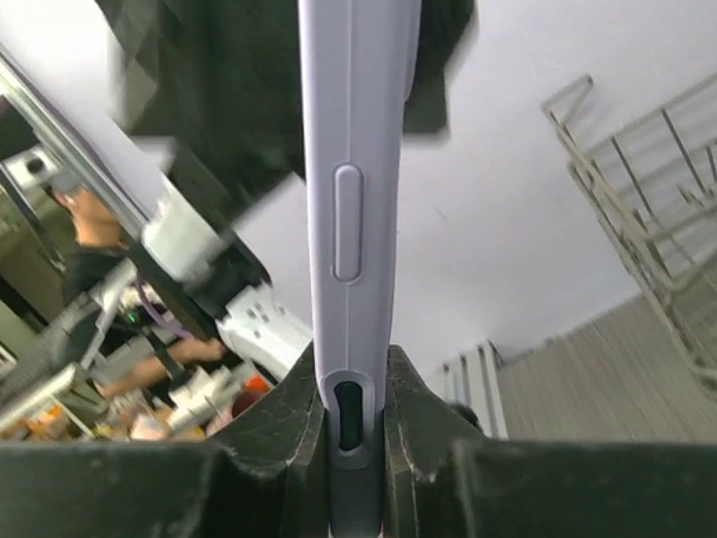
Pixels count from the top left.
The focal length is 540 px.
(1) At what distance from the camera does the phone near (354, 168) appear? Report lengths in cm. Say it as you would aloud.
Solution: Seven centimetres
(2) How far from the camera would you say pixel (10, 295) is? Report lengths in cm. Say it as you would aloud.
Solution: Three hundred sixty-two centimetres
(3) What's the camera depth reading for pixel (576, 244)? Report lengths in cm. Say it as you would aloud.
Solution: Seventy-one centimetres
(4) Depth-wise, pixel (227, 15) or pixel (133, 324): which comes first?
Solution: Pixel (227, 15)
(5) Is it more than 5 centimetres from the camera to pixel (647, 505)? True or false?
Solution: False
